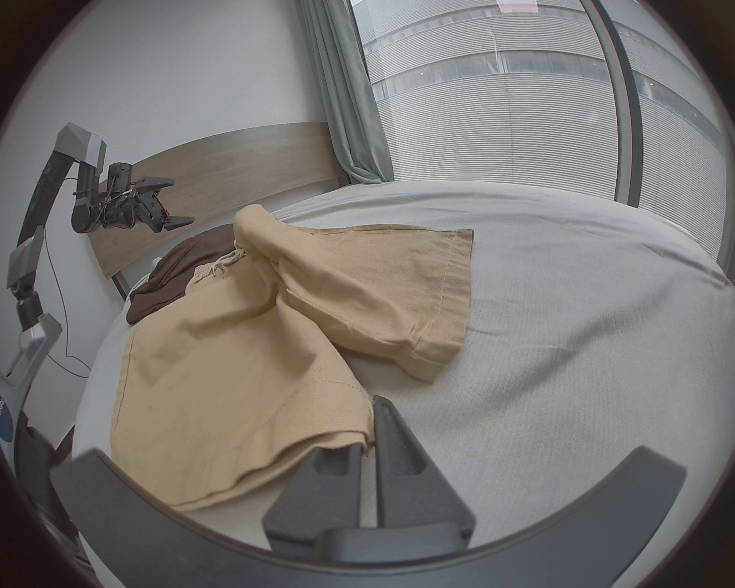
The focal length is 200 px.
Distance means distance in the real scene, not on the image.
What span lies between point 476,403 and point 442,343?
33mm

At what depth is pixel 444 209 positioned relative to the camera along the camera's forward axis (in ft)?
1.190

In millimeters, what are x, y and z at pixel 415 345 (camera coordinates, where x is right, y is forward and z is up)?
(22, 90, -24)

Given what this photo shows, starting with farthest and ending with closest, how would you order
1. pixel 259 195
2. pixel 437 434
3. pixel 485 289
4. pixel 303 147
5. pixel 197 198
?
pixel 303 147
pixel 259 195
pixel 197 198
pixel 485 289
pixel 437 434

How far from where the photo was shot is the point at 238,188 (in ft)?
2.625

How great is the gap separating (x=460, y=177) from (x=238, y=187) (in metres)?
1.178

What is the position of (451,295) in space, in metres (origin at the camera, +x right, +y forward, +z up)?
(0.060, 0.136, 0.000)

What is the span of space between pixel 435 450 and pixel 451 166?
126.5 centimetres

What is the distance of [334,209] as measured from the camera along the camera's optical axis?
0.548m

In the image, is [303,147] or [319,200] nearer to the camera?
[319,200]

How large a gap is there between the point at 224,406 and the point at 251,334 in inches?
2.66

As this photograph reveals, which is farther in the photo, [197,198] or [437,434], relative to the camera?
[197,198]

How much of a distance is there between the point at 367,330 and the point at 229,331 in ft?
0.490

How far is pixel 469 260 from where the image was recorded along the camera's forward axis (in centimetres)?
18.3

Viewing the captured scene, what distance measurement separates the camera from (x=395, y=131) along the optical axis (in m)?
1.021

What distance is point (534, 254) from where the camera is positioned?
17.2cm

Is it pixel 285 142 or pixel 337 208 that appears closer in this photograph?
pixel 337 208

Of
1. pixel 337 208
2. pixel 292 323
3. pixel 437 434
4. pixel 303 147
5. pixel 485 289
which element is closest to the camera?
pixel 437 434

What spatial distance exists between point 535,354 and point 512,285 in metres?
0.071

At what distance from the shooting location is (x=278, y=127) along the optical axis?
0.837 meters

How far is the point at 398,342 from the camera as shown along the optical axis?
0.090 meters

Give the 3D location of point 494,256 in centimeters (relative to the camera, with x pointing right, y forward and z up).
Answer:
(13.2, 18.3, 3.9)

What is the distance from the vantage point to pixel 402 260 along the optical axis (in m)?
0.171
